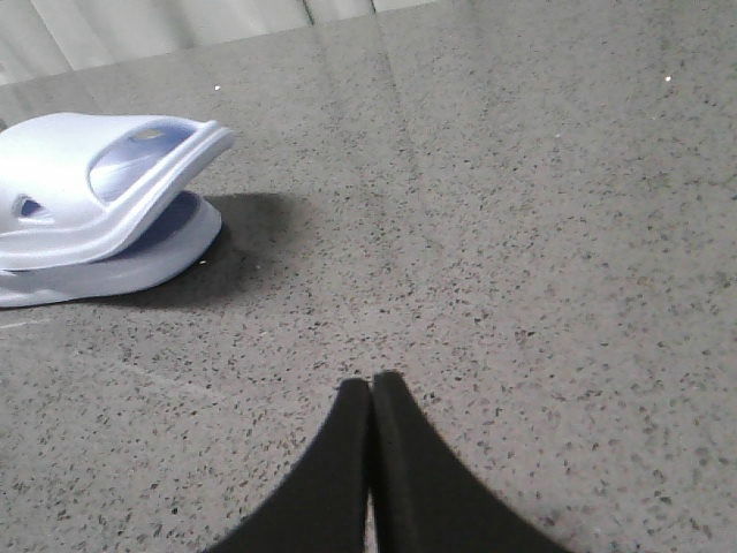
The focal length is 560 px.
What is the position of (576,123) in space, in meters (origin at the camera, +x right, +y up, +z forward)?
(0.116, 0.080, 0.323)

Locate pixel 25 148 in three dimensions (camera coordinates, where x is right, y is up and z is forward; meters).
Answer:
(-0.169, 0.057, 0.276)

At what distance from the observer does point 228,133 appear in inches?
11.39

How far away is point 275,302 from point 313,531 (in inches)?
8.86

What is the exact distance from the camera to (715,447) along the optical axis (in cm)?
17.3

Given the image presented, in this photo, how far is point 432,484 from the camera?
0.075m

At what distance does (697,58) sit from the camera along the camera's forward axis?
0.336 meters

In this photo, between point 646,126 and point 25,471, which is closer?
point 25,471

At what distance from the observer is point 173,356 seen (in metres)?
0.278

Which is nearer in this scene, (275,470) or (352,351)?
(275,470)

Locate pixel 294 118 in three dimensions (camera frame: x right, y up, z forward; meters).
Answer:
(-0.062, 0.115, 0.444)

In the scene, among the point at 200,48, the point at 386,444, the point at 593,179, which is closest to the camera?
the point at 386,444

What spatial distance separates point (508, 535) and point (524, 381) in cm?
15.3

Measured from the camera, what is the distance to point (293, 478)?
0.078 meters

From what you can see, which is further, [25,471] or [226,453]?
[25,471]

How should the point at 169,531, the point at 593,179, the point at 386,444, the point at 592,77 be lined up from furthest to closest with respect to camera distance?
1. the point at 592,77
2. the point at 593,179
3. the point at 169,531
4. the point at 386,444

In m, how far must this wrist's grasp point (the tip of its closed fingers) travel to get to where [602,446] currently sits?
0.102

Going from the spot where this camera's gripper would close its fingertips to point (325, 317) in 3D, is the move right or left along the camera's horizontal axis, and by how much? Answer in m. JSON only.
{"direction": "left", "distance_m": 0.023}

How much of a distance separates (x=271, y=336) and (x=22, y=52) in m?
0.744

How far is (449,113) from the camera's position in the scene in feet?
1.232

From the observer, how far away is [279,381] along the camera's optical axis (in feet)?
0.806

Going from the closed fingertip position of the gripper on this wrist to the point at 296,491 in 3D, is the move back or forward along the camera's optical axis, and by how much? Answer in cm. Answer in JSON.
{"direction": "back", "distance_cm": 4.3}

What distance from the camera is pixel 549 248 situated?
0.257m

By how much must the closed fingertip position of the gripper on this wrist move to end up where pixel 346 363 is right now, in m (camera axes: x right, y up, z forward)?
(-0.012, -0.011, 0.125)

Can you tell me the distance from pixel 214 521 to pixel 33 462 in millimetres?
106

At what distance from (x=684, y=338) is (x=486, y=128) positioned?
187 mm

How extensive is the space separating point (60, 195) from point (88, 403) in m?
0.099
